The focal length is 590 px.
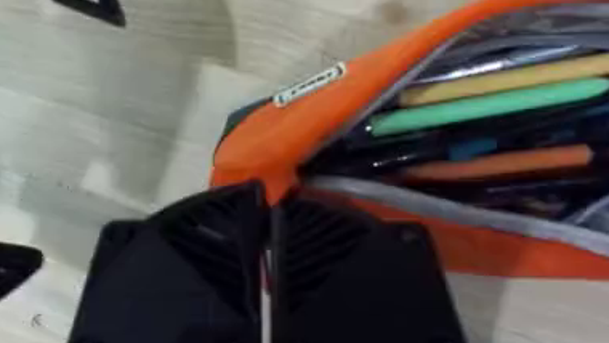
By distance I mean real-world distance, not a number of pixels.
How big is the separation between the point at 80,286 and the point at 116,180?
2.63 inches

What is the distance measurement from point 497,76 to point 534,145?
36 millimetres

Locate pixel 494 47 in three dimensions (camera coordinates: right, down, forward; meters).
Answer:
(0.088, -0.058, 0.278)

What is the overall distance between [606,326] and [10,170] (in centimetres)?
34.2

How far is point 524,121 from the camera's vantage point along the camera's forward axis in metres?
0.278

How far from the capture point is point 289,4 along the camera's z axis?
1.069 feet

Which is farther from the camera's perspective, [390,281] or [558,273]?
[558,273]

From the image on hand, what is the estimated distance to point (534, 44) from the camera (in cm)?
27.9

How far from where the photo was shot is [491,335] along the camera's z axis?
31.6 centimetres

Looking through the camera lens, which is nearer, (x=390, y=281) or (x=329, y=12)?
(x=390, y=281)

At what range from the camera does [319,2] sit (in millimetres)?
324

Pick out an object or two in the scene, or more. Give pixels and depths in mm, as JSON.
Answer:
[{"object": "elongated bright orange fabric pouch", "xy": [494, 242], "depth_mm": 236}]

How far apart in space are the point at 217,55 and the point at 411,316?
242mm

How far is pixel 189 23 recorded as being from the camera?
33.3 centimetres

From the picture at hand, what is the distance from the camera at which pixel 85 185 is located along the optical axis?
34.2 centimetres

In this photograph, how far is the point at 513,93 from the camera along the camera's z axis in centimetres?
27.9

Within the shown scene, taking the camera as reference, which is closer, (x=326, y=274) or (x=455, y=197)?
(x=326, y=274)

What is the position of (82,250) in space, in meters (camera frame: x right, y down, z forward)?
(-0.133, 0.047, 0.343)
